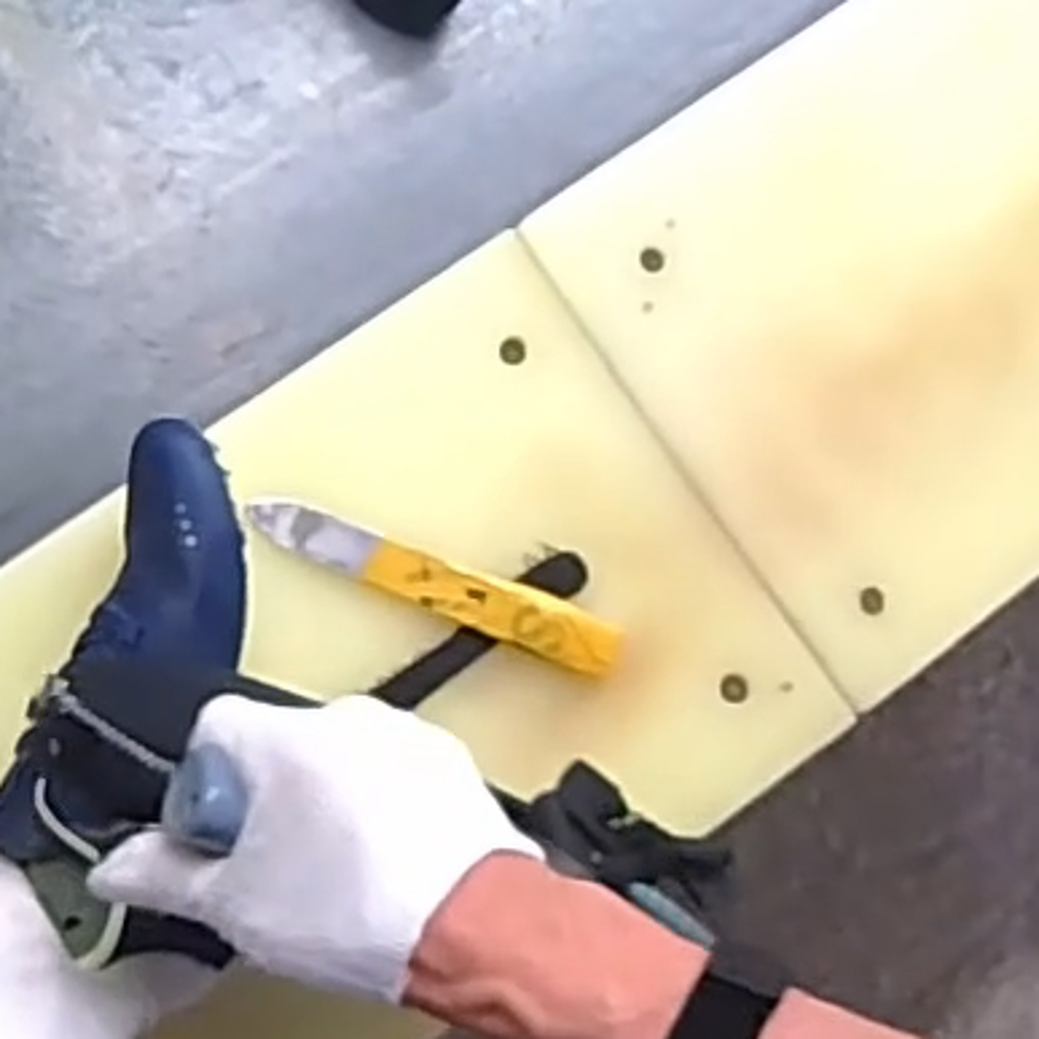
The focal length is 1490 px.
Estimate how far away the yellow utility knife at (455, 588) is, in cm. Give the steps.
Opposite edges: (244, 506), (618, 654)
Physical span across the view ≈ 17.2 cm
Span in the image = √((618 − 244)² + (654 − 506)²) = 402 px
Depth = focal length × physical span / span in the image = 1490 × 17.2 / 402 = 63.8 cm
